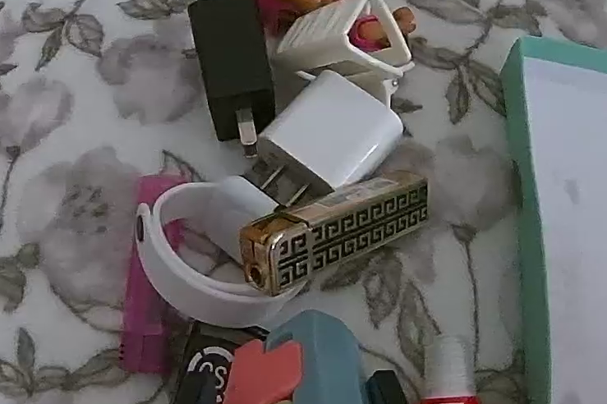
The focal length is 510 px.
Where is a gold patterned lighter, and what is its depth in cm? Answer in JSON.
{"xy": [337, 231], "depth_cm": 16.4}
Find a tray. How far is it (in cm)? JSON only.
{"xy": [526, 227], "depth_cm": 18.3}
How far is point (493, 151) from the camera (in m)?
0.21
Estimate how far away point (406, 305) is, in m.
0.19
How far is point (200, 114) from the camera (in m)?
0.22
